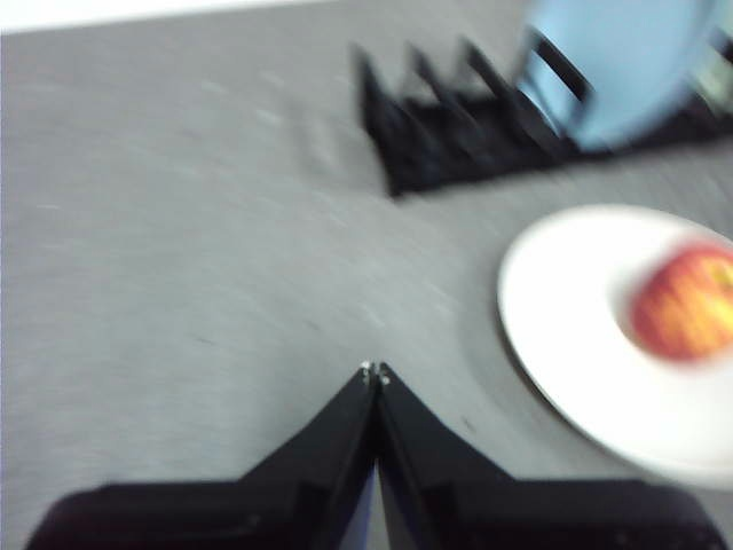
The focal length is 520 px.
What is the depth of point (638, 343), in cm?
35.3
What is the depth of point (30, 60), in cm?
61.3
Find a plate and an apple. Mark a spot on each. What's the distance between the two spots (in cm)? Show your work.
Plate: at (660, 413), depth ≈ 32.1 cm
Apple: at (680, 320), depth ≈ 31.5 cm
Difference in the image plane ≈ 5.8 cm
Depth difference = 32.1 - 31.5 = 0.6 cm
Total distance = √(difference in the image plane² + depth difference²) = √(5.8² + 0.6²) = 5.8 cm
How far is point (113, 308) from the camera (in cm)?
37.6
